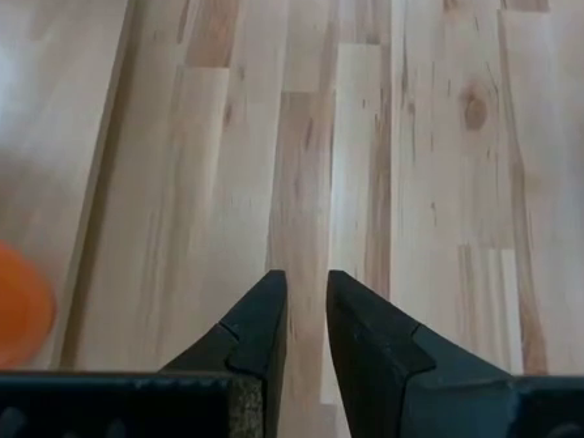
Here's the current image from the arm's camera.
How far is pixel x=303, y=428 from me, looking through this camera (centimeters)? 27.0 cm
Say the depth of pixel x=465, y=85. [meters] 0.343 m
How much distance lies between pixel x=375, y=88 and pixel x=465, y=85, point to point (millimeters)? 72 mm
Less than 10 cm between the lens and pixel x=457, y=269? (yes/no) no
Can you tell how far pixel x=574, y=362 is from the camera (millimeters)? 284 mm
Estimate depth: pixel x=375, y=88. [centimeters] 34.2 cm
